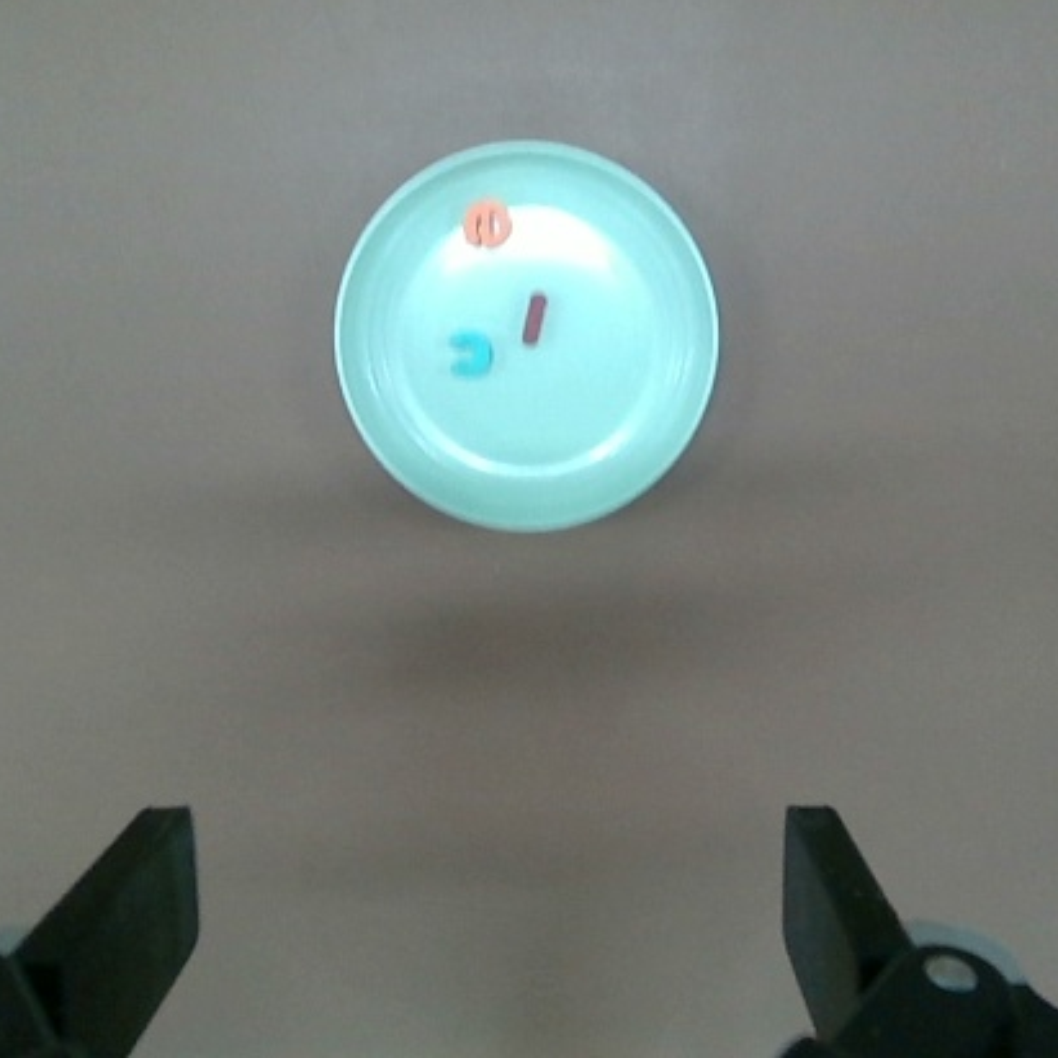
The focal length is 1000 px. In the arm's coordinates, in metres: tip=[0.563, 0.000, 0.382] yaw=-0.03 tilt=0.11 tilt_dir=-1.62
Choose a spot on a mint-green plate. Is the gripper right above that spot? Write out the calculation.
Mint-green plate: at (516, 433)
Spot straight below the gripper: (539, 427)
Error right in the picture ~ -0.012 m
Error up in the picture ~ -0.003 m
Picture right, in the arm's axes = (cos(yaw), sin(yaw)) = (cos(-0.03), sin(-0.03)) = (1.000, -0.030)
Picture up, in the arm's axes = (-sin(yaw), cos(yaw)) = (0.030, 1.000)
Move = error right * picture right + error up * picture up = -0.012 * (1.000, -0.030) + (-0.003) * (0.030, 1.000) = (-0.012, -0.003) m
New position = tip + move = (0.563, 0.000) + (-0.012, -0.003) = (0.551, -0.003) m
Distance to move = sqrt((-0.012)**2 + (-0.003)**2) = 0.012 m
Lined up (within 0.02 m)? 0.012 < 0.02, so yes
